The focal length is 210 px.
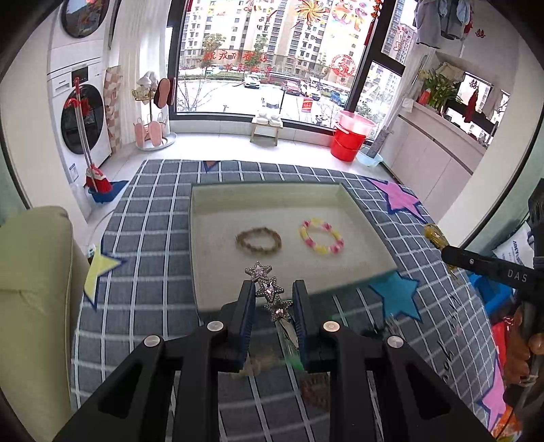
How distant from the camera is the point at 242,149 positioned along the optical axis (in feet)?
5.392

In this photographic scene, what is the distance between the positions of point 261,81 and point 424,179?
169.9 centimetres

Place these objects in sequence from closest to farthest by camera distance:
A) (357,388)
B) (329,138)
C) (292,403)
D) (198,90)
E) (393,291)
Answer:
(357,388), (292,403), (393,291), (198,90), (329,138)

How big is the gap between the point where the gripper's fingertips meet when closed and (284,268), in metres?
0.147

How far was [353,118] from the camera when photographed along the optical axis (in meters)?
1.639

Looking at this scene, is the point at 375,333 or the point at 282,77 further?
the point at 282,77

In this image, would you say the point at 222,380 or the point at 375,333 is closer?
the point at 222,380

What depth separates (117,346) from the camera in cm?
15.9

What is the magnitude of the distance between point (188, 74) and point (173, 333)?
203.8cm

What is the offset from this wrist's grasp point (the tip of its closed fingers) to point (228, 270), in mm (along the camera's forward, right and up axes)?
(127, -58, -13)

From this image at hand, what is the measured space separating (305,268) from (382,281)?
132 mm

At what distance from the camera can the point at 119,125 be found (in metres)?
1.228

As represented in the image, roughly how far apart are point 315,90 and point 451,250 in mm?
2056

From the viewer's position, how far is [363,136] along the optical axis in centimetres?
168.7

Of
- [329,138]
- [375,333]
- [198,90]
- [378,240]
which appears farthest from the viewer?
[329,138]

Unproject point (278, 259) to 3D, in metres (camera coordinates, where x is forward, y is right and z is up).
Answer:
(0.284, 0.007, -0.037)

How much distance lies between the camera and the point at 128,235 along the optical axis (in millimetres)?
258

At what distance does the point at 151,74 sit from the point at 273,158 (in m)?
1.251

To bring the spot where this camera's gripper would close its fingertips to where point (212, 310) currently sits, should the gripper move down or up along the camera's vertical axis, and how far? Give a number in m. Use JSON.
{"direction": "down", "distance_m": 0.043}

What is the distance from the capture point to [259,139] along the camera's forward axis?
5.994 feet

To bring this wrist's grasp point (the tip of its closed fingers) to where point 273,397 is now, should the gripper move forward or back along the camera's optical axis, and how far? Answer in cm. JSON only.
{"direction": "forward", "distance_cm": 3.5}

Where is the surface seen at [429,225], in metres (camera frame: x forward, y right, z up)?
(0.187, 0.172, 0.008)

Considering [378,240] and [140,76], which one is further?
[140,76]

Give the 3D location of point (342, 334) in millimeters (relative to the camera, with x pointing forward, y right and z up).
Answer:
(68, 26, -38)

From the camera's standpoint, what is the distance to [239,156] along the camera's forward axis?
5.073 feet

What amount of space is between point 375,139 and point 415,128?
0.502 m

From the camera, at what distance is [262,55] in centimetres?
135.5
